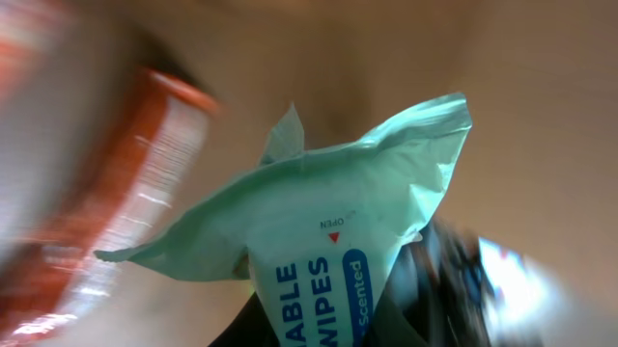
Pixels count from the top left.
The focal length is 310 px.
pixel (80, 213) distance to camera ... 7.1 inches
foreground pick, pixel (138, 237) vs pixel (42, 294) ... pixel (42, 294)
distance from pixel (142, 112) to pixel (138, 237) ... 3.6 inches
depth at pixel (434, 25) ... 18.9 inches
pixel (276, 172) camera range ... 3.3 inches
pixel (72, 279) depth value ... 7.6 inches
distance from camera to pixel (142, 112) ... 7.3 inches
